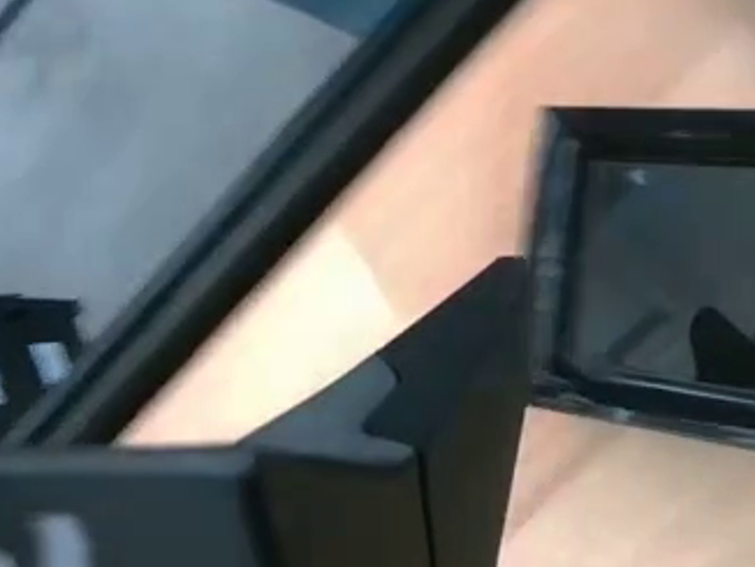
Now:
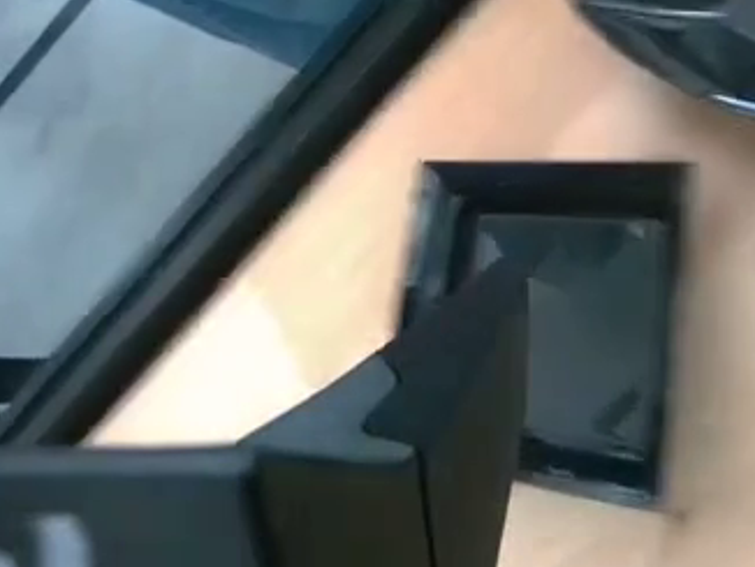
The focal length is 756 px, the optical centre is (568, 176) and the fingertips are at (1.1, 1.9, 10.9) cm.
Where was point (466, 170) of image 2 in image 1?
[584, 115]
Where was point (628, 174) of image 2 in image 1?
out of view
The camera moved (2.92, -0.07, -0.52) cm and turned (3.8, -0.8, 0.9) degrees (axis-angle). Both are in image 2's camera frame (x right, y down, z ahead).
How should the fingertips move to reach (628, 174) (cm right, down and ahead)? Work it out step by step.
In image 1: out of view, so can't triangulate
Depth by eye ≈ 15.1 cm
Right of the camera = (x − centre x) × depth / focal length = (628 − 568) × 15.1 / 756 = 1.2 cm
Down from the camera = (y − centre y) × depth / focal length = (174 − 176) × 15.1 / 756 = 0.0 cm
Offset = (right, down, depth) − fingertips = (1.2, 0.0, 15.1) − (1.1, 1.9, 10.9) = (0.1, -1.9, 4.2) cm
Between the fingers? no
